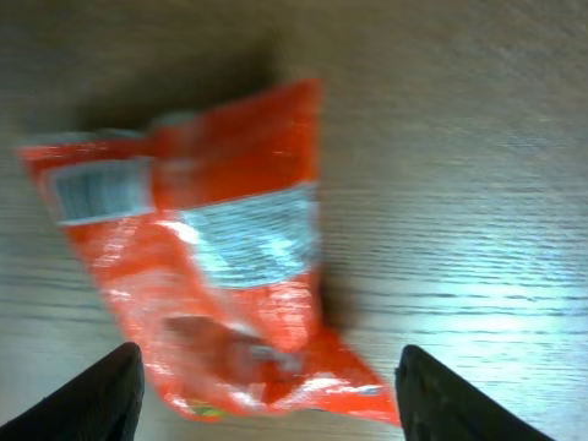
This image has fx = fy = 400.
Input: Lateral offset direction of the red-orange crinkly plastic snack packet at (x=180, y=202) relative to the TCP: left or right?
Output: Left.
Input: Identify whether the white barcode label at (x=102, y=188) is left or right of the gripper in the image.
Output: Left.
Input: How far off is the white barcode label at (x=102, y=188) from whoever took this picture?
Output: 5.1 inches.
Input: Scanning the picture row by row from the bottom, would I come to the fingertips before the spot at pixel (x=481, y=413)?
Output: No.
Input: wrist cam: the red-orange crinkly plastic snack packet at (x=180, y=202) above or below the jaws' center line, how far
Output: Up: 1.0 inches.
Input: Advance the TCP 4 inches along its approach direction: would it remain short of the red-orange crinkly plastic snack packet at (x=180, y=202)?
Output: No.
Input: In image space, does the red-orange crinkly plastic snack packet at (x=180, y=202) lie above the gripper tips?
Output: Yes.
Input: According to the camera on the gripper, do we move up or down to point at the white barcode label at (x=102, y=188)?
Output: Up.
